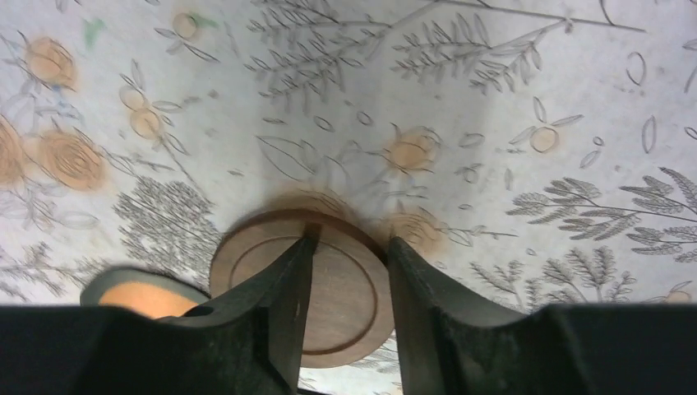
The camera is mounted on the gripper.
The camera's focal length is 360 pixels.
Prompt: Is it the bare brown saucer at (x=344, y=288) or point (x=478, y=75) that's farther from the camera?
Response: bare brown saucer at (x=344, y=288)

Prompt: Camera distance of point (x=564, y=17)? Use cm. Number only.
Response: 11.0

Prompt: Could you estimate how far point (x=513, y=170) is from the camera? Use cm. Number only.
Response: 13.3

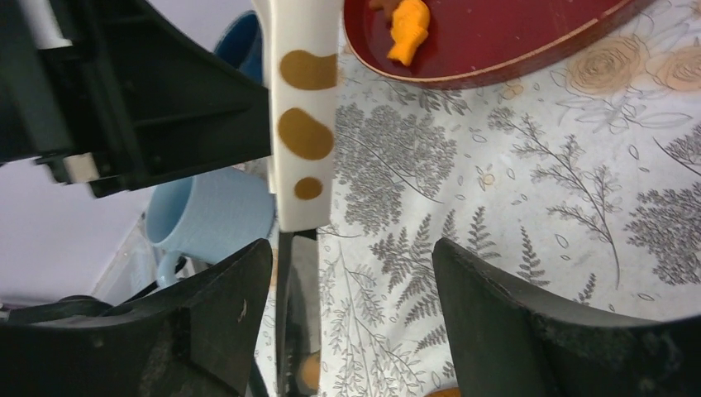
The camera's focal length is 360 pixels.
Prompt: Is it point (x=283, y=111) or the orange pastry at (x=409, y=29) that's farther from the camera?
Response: orange pastry at (x=409, y=29)

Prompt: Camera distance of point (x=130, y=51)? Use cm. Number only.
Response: 13.8

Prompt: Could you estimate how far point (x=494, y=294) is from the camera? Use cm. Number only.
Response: 8.7

